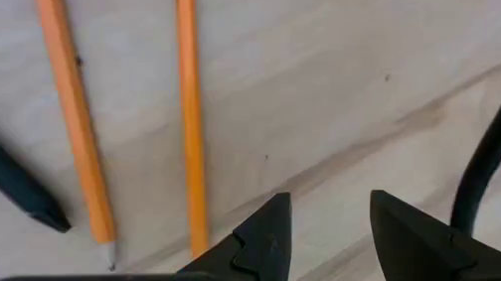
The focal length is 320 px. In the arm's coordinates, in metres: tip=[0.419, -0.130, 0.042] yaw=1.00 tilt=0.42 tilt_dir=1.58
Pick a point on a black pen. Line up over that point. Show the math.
Black pen: pixel (18, 184)
Spot straight below the gripper: (286, 173)
Error right in the picture ≈ -0.103 m
Error up in the picture ≈ 0.004 m
Picture right, in the arm's axes = (cos(yaw), sin(yaw)) = (cos(1.00), sin(1.00)) = (0.540, 0.841)
Picture up, in the arm's axes = (-sin(yaw), cos(yaw)) = (-0.841, 0.540)
Move = error right × picture right + error up × picture up = -0.103 × (0.540, 0.841) + 0.004 × (-0.841, 0.540) = (-0.059, -0.084) m
New position = tip + move = (0.419, -0.130) + (-0.059, -0.084) = (0.360, -0.214) m
Distance to move = √((-0.059)² + (-0.084)²) = 0.103 m
Lined up to begin with (within 0.02 m)? 0.103 ≥ 0.02, so no
